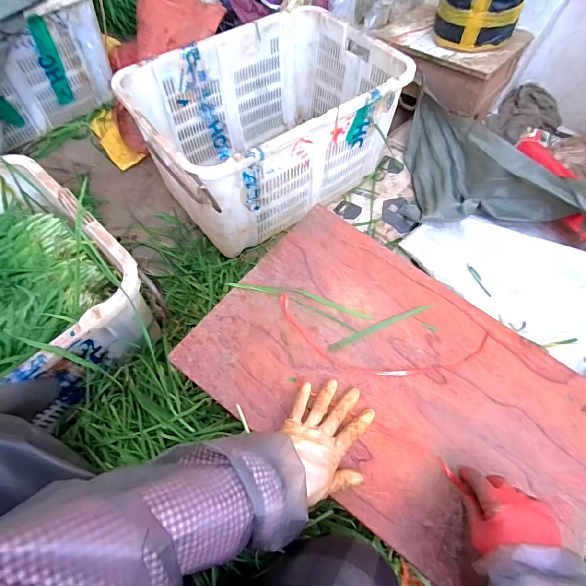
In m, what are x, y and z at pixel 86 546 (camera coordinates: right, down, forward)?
(-0.145, 0.177, 0.254)

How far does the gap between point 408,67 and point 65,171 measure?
43.28 inches

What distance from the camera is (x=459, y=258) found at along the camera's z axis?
1095 mm

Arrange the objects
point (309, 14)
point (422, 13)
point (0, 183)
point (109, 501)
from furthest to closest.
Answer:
point (422, 13), point (309, 14), point (0, 183), point (109, 501)

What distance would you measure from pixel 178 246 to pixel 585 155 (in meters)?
1.441

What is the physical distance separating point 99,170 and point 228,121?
46.1 centimetres

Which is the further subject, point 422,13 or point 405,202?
point 422,13

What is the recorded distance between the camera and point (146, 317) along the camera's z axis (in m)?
0.710

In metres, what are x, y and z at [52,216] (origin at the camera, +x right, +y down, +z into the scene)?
(-0.485, -0.154, 0.734)

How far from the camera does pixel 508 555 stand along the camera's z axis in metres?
0.365

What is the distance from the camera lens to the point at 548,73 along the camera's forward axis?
140.0cm

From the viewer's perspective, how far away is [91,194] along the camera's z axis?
1.132m

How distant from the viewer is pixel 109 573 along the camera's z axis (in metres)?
0.263

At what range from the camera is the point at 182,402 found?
61.5 centimetres

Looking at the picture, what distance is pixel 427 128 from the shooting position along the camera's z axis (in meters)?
1.232

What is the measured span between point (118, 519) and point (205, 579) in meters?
0.291

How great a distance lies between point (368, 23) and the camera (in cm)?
131.8

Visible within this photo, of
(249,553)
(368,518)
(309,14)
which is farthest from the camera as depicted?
(309,14)

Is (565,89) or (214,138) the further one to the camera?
(565,89)

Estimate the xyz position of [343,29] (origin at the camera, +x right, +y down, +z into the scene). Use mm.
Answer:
(148, -776, 1090)

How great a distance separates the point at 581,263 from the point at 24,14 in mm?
1628

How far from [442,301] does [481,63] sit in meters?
0.914

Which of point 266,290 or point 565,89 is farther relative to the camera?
point 565,89
